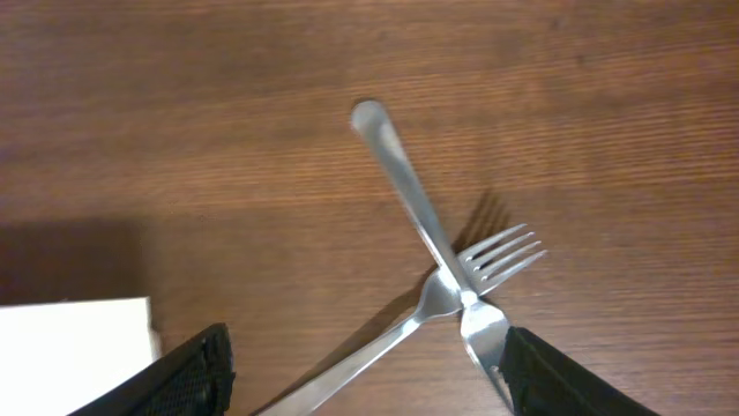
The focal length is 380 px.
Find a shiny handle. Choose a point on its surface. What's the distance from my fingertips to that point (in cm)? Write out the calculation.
Where the fingertips would meet: at (365, 344), depth ≈ 9.5 cm
Shiny handle: at (371, 120), depth ≈ 20.9 cm
Forward = object depth - fingertip depth = 20.9 - 9.5 = 11.4 cm
Right of the fingertips ≈ 0.3 cm
Down from the fingertips ≈ -8.3 cm
Distance = √(forward² + right² + down²) = √(11.4² + 0.3² + (-8.3)²) = 14.1 cm
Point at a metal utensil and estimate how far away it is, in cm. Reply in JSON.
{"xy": [440, 304], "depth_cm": 20.6}
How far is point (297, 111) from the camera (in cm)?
21.1
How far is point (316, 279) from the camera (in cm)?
21.0
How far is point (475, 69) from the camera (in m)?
0.208
